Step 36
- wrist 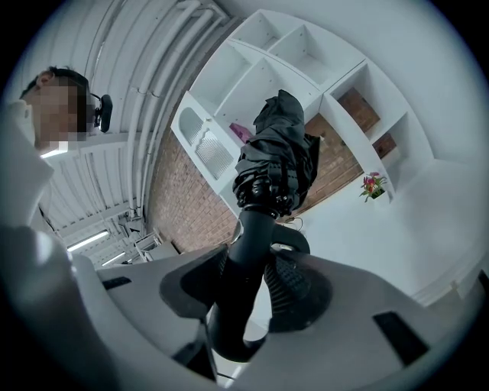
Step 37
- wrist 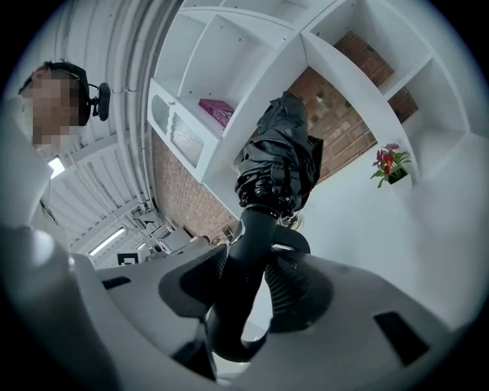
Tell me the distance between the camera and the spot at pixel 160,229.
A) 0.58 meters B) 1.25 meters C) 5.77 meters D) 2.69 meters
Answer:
D
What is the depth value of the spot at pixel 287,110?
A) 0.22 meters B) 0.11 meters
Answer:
B
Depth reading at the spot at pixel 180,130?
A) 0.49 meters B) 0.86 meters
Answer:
A
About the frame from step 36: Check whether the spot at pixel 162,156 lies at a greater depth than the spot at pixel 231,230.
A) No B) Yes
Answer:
B
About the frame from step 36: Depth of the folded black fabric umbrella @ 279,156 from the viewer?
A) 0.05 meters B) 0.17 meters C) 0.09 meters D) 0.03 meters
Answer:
C
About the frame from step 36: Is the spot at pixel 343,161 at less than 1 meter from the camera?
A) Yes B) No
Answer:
A
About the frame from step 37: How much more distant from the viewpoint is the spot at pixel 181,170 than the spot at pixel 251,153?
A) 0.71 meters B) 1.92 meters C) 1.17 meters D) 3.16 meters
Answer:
C
